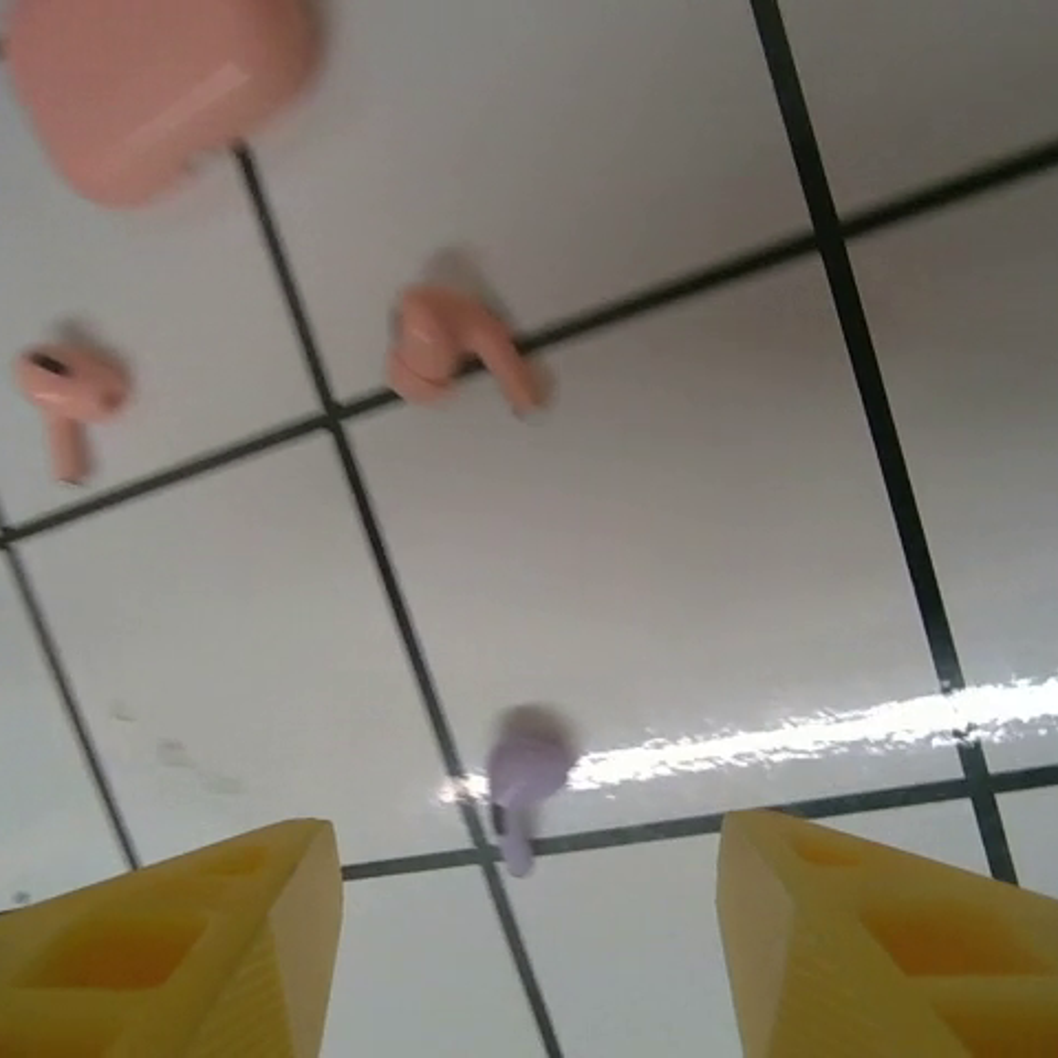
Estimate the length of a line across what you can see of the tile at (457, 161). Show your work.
Physical size ≈ 9.4 cm
Edges: (281, 221), (762, 58)
Apparent size = √((762 - 281)² + (221 - 58)²) = 508 px
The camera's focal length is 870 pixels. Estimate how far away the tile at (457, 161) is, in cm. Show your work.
Distance from the camera = focal length × physical size / apparent size = 870 × 9.4 / 508 = 16.1 cm
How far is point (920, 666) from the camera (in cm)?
15.3
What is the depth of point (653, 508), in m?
0.162
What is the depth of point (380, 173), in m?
0.165
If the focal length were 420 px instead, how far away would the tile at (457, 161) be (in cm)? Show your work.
Distance from the camera = focal length × physical size / apparent size = 420 × 9.4 / 508 = 7.8 cm
